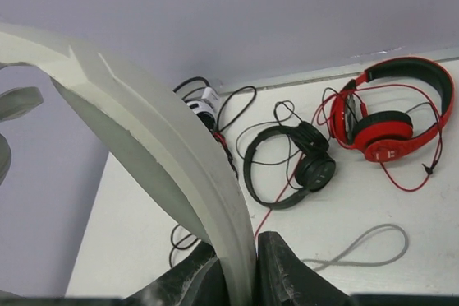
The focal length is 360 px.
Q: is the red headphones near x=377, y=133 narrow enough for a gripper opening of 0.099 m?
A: no
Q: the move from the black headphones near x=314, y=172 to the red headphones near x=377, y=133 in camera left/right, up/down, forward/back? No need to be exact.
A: 0.08 m right, 0.05 m up, 0.05 m back
